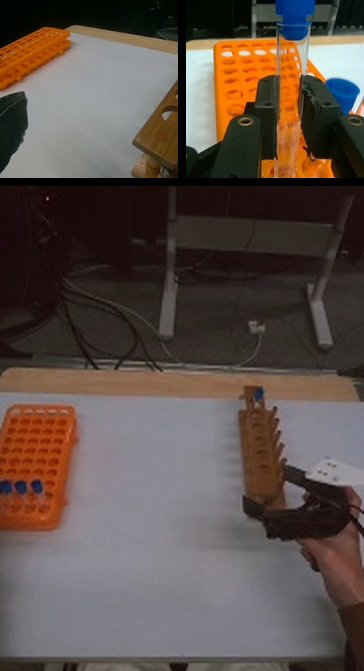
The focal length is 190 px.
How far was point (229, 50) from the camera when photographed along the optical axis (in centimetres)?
26.7

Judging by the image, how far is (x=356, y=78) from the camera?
0.32 meters

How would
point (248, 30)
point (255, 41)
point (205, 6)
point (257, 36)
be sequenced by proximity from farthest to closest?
point (248, 30) → point (257, 36) → point (205, 6) → point (255, 41)

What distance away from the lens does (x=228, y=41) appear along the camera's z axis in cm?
28.7

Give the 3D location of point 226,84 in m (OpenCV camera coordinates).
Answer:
(-0.052, -0.004, 0.202)

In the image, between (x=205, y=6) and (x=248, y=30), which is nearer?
(x=205, y=6)

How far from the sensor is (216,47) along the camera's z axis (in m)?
0.27

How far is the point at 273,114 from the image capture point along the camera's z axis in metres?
0.08

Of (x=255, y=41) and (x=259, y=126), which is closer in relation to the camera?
(x=259, y=126)

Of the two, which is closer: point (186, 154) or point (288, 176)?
point (186, 154)

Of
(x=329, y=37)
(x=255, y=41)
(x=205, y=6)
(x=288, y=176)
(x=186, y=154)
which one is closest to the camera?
(x=186, y=154)

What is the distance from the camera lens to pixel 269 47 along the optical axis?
0.934 feet

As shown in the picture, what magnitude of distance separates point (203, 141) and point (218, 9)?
1.60 metres

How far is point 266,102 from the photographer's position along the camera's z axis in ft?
0.26

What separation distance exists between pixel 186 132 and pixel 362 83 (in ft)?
0.88

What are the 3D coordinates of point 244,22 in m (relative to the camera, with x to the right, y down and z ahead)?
(-0.325, -0.709, 2.018)

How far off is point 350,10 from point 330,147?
101.67 inches

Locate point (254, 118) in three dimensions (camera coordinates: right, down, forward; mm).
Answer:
(-8, 11, 72)

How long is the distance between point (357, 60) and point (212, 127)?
0.30m

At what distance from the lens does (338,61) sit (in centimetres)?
37.2

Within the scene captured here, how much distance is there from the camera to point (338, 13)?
7.511 feet

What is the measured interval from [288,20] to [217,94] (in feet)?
0.46
